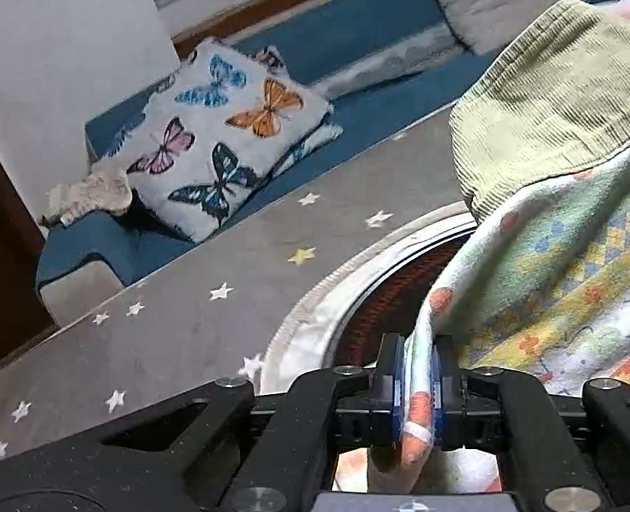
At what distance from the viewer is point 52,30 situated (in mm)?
1640

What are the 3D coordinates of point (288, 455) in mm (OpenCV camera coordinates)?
(-5, 30, 77)

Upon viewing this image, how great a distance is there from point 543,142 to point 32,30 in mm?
1971

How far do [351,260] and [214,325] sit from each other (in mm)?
129

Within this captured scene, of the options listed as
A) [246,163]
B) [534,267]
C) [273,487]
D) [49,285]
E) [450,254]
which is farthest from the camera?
[246,163]

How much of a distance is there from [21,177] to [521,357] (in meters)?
2.03

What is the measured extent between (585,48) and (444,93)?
5.020 feet

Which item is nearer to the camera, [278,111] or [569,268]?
[569,268]

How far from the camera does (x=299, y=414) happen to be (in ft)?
0.31

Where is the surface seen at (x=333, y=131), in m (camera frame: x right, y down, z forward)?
(0.053, -0.381, 1.625)

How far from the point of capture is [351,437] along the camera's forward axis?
103 millimetres

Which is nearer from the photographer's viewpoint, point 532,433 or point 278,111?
point 532,433

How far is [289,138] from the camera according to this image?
154.7 centimetres

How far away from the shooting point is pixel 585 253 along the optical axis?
0.551 ft

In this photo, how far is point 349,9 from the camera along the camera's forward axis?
1.83 m

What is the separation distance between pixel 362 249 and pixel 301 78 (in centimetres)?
153.9

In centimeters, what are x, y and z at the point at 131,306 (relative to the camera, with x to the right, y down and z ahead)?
(-19.4, 5.5, 53.8)

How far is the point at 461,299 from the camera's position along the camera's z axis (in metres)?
0.16

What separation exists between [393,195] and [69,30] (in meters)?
1.69

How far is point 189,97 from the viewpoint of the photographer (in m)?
1.57

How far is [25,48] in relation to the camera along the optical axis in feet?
5.33

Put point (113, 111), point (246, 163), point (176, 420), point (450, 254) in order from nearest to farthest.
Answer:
point (176, 420) → point (450, 254) → point (246, 163) → point (113, 111)

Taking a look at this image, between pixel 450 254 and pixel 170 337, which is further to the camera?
pixel 170 337
